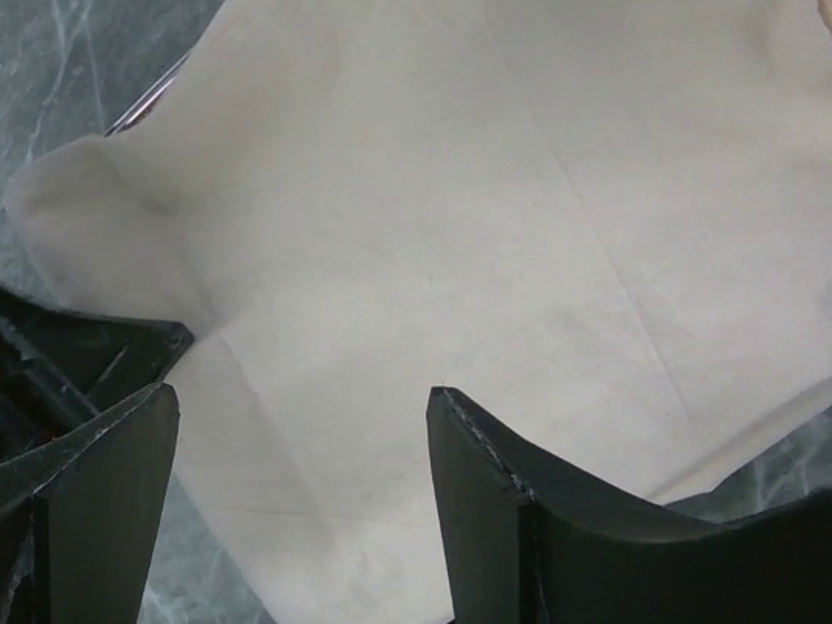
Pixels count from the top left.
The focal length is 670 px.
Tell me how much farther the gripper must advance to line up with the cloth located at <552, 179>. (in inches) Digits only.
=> 6
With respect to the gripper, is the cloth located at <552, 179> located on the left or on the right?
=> right
